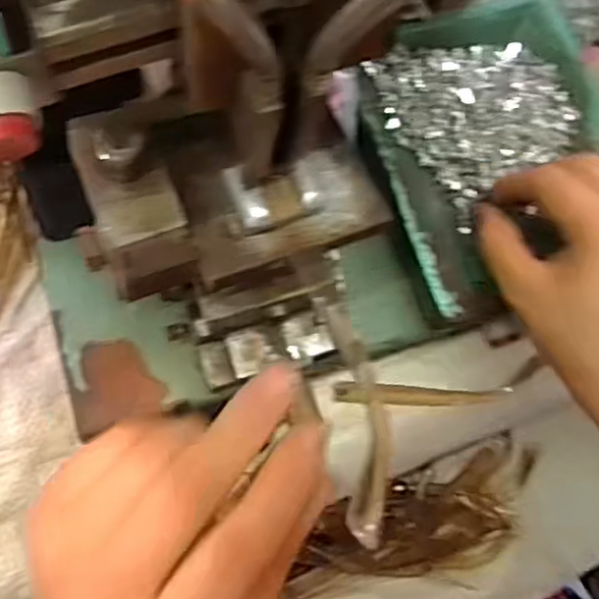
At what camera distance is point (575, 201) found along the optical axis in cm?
37.2

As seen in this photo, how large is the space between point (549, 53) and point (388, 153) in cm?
15.9

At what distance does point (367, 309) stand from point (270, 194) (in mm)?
176

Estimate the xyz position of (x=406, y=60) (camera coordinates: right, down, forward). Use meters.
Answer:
(0.070, -0.161, 0.459)

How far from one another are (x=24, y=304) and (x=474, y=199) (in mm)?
297

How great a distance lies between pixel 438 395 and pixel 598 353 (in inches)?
4.17

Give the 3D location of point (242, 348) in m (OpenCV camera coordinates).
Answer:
(-0.033, 0.025, 0.384)

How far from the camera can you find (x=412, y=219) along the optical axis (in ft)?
1.380

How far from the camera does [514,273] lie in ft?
1.275

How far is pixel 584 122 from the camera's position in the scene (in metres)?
0.479

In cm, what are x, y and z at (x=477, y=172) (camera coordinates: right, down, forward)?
(11.2, -8.4, 45.4)

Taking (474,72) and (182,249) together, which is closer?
(182,249)

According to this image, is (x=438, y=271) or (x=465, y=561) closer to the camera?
(x=438, y=271)

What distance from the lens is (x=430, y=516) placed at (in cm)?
52.0

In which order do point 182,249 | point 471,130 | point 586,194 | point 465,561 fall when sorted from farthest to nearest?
point 465,561
point 471,130
point 586,194
point 182,249

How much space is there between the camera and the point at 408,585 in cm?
48.0

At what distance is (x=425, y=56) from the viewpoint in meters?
0.464

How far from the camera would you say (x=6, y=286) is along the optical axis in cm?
43.8

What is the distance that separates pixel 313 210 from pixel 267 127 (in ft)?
0.122

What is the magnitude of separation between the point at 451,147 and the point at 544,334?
135 mm

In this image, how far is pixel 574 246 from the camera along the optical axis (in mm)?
373

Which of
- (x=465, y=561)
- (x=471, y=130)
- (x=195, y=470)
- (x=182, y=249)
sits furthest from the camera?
(x=465, y=561)

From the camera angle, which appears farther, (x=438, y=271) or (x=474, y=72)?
(x=474, y=72)
